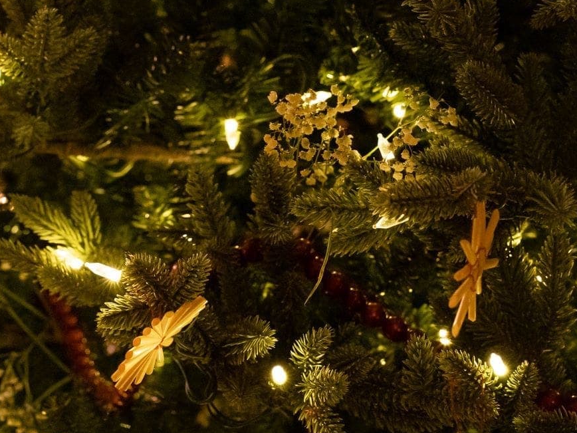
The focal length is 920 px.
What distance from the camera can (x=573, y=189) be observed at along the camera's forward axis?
0.69m

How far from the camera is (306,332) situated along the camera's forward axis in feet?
2.62

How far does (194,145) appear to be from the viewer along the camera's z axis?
952 mm

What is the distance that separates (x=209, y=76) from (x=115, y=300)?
11.7 inches

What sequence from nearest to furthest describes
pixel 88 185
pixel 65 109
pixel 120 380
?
pixel 120 380
pixel 65 109
pixel 88 185

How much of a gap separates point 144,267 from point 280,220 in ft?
0.42

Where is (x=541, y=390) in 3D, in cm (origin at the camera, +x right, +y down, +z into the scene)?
(20, 14, 73)

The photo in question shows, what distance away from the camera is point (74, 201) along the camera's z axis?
863 millimetres

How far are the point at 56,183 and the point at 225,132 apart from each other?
266mm

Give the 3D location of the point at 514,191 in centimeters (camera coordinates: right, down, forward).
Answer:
(17, -2, 67)

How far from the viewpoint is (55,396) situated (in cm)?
106

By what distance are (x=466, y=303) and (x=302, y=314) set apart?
0.22m

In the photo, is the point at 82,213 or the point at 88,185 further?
the point at 88,185

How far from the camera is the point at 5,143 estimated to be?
86 cm

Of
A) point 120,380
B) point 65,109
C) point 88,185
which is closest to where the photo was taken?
point 120,380

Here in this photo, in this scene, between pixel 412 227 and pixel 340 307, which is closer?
pixel 412 227

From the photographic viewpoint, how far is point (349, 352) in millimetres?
752

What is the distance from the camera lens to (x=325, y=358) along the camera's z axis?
757mm

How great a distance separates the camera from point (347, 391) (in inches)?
29.2

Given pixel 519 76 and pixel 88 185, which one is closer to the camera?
pixel 519 76

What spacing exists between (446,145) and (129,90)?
13.3 inches

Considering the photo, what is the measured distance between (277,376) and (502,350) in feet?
0.62

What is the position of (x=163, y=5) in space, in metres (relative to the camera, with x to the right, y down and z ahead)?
(-0.13, -0.23, 0.99)
